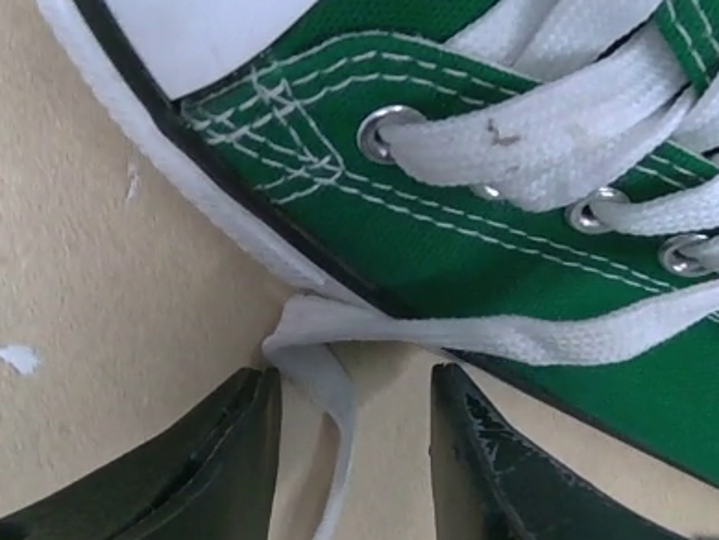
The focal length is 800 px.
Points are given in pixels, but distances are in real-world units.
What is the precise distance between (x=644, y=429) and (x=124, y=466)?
89 mm

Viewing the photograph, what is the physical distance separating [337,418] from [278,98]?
73mm

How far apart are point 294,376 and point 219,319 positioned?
0.77 inches

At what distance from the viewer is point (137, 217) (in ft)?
0.447

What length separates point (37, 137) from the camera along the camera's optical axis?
0.419 feet

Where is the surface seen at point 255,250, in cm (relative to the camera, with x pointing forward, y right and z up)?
(14.1, -1.8, 0.3)

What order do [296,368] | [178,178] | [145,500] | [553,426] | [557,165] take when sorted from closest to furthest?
[145,500] < [557,165] < [178,178] < [296,368] < [553,426]

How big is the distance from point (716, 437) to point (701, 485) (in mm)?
68

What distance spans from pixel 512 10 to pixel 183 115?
0.163ft

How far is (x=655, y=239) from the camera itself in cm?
11.4

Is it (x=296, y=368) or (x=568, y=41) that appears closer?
(x=568, y=41)

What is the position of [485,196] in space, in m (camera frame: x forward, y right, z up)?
(0.115, 0.018, 0.011)

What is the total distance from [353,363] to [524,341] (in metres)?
0.043

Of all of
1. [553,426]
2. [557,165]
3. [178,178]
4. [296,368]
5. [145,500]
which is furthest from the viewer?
[553,426]

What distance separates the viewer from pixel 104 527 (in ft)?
0.245

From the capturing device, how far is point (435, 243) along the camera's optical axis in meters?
0.123

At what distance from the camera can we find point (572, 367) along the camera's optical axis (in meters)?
0.136

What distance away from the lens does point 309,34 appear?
109mm

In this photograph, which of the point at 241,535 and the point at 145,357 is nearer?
the point at 241,535

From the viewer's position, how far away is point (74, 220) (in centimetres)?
13.4

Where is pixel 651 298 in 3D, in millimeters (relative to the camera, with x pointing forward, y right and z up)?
(119, 44, -4)

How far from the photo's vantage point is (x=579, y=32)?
0.101 m

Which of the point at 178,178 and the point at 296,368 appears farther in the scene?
the point at 296,368
